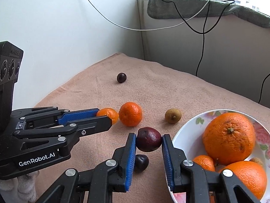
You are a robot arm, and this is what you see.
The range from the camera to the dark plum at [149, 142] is 11.2cm.
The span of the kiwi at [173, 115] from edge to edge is 2.7cm.
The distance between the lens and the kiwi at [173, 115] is 21.1cm.
